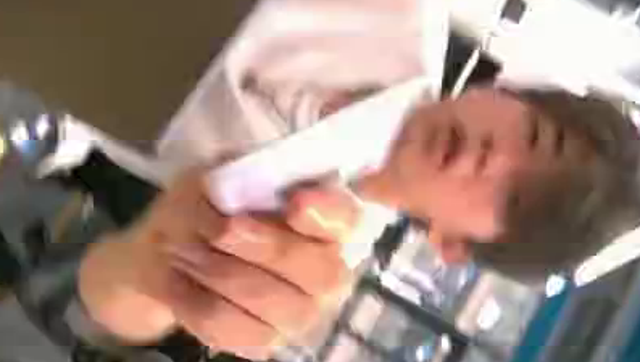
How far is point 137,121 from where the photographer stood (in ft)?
1.12

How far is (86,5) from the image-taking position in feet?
1.28

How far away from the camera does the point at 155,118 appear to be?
33.9 cm

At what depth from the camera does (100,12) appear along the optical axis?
1.263 ft

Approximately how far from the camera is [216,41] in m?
0.35
